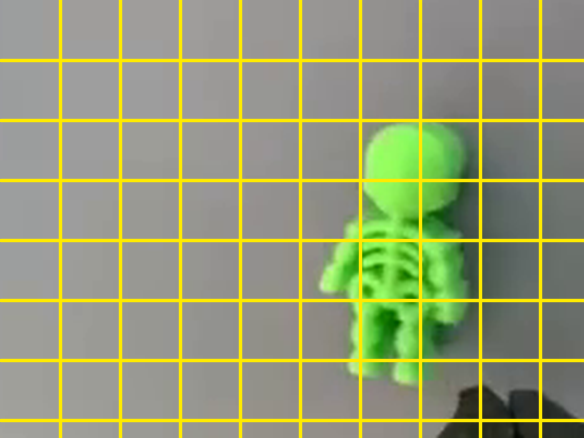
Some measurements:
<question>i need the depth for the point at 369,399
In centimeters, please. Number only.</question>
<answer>11.9</answer>
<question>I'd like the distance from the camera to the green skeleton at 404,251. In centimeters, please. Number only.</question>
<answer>10.9</answer>
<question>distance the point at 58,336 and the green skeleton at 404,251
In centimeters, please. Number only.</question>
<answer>6.4</answer>
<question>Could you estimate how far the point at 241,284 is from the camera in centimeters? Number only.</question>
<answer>12.4</answer>
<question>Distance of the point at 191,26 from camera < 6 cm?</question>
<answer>no</answer>
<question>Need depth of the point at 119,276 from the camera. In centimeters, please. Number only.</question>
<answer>13.3</answer>
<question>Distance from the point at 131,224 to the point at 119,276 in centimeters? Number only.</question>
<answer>0.9</answer>
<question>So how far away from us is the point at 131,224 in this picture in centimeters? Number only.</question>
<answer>13.0</answer>
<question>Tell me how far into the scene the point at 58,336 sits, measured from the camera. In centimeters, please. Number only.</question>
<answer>14.0</answer>
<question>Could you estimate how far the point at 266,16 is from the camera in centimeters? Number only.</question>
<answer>11.4</answer>
